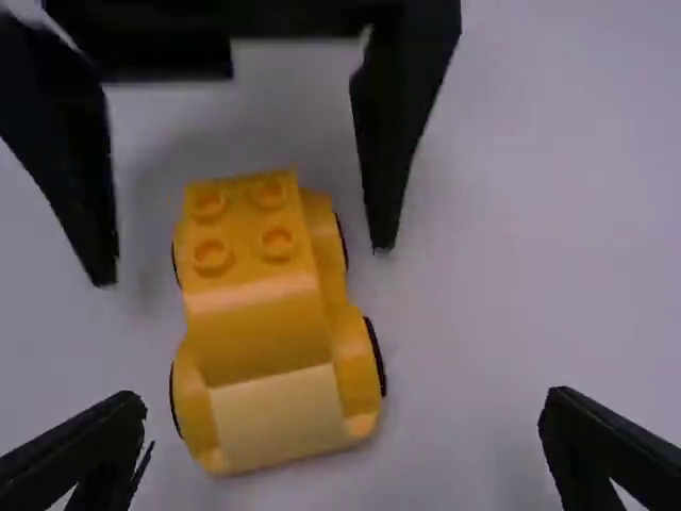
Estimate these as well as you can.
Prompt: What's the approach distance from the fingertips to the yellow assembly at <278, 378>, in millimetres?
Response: 15 millimetres.

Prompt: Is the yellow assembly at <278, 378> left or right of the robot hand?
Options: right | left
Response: left

